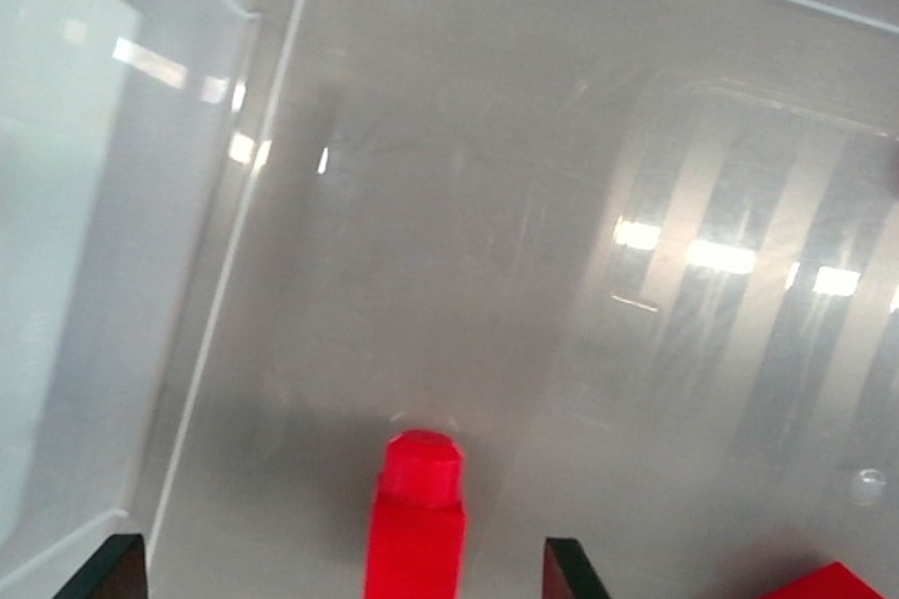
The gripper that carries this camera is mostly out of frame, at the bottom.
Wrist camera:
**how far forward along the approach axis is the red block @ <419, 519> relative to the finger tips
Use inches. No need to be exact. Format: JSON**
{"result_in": 2}

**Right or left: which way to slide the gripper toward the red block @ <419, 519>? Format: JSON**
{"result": "right"}

